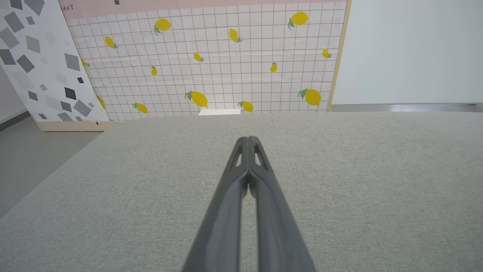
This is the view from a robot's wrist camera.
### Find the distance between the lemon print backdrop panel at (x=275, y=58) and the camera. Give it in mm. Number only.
865

